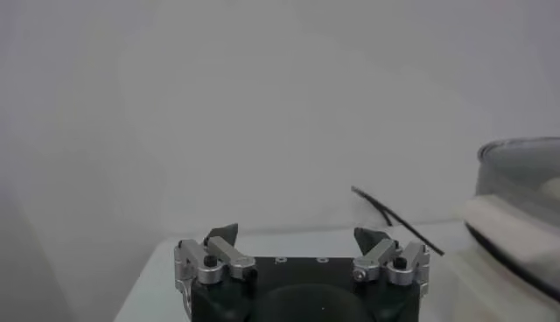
* **pixel 517,123 depth value (cm):** 52
* **pixel 377,59 depth value (cm):** 47
* **pixel 16,239 depth value (cm):** 51
* **pixel 101,297 depth value (cm):** 56
* **pixel 350,179 depth value (cm):** 54
* **pixel 321,115 depth value (cm):** 50
